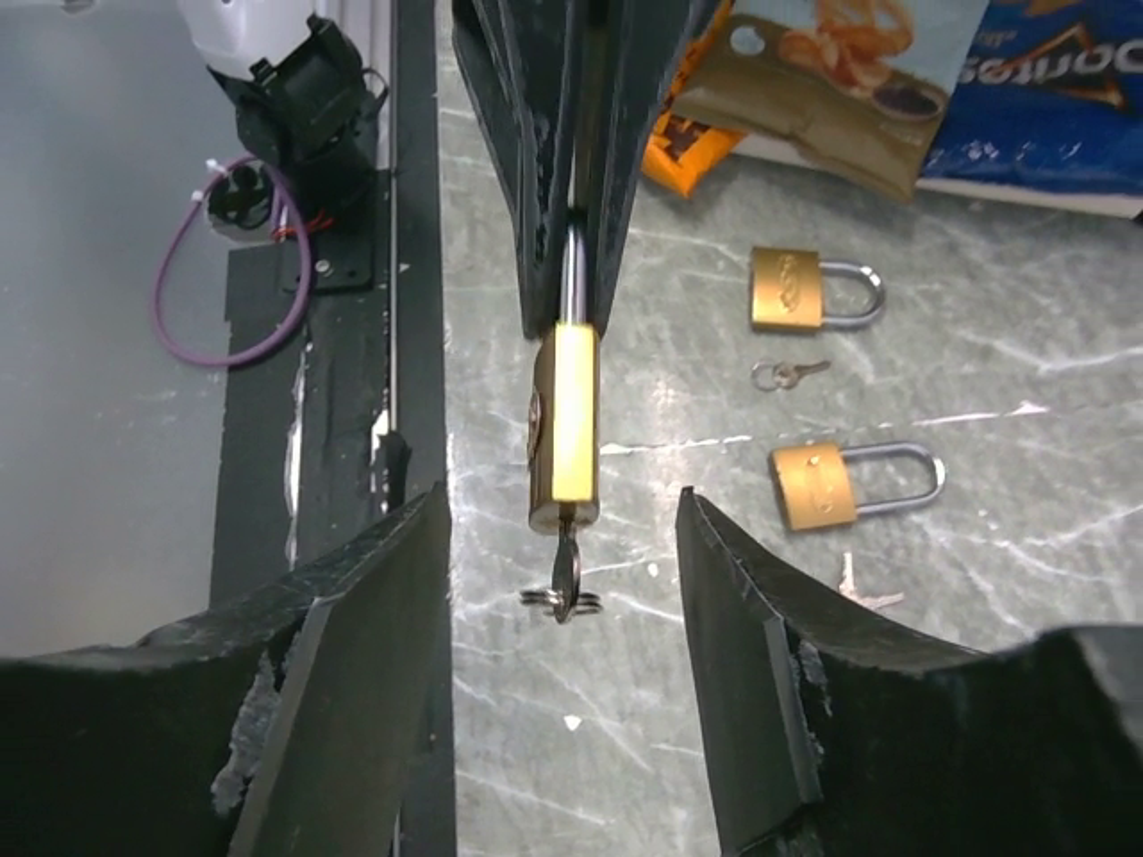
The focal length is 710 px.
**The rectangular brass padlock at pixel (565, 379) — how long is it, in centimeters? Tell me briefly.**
3.5 cm or so.

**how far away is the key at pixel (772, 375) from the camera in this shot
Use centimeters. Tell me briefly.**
Close to 51.2 cm.

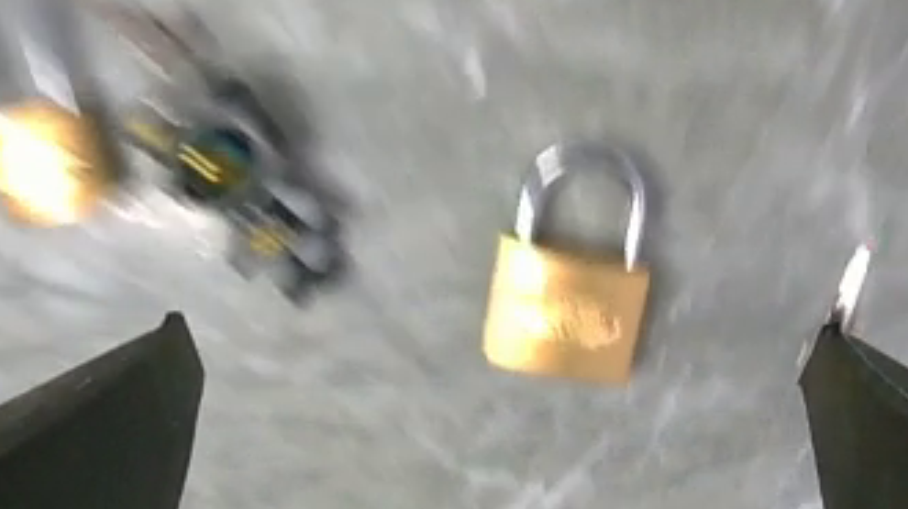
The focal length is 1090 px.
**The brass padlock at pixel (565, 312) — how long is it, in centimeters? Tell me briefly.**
5.7 cm or so.

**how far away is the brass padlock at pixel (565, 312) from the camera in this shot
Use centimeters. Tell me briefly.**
Close to 26.4 cm.

